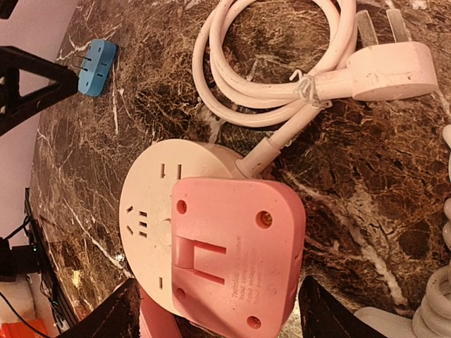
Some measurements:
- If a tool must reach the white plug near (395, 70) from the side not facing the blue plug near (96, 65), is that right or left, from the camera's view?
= right
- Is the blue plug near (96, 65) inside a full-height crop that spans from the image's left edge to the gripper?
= yes
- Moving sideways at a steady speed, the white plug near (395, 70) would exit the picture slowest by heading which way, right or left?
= left
